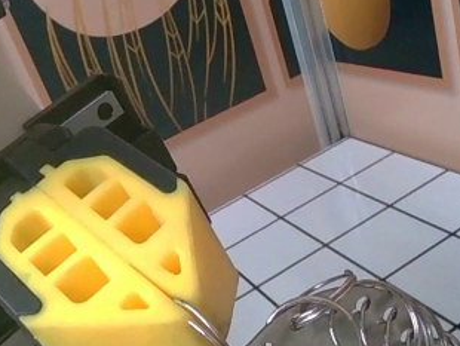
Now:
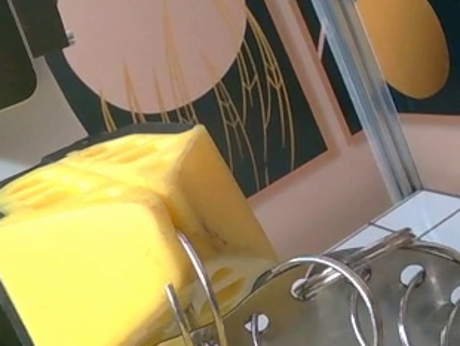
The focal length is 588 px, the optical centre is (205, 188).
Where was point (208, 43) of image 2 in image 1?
out of view
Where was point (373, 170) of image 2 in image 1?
[306, 113]
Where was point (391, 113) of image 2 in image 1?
[329, 61]
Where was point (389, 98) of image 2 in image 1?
[329, 46]
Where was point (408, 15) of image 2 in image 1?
out of view
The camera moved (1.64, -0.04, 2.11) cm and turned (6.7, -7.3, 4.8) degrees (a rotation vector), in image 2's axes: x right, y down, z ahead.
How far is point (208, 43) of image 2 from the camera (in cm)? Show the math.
Match in image 1: out of view, so can't triangulate
Estimated depth ≈ 80.1 cm
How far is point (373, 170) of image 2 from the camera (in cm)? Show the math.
Match in image 1: (306, 113)
Lens distortion: small
Without the rotation = (306, 113) rotated by (-6.7, 7.3, -4.8) degrees = (380, 169)
Shift in x = 380 - 373 = 7 px, too small to triangulate
Estimated depth ≈ 91.2 cm
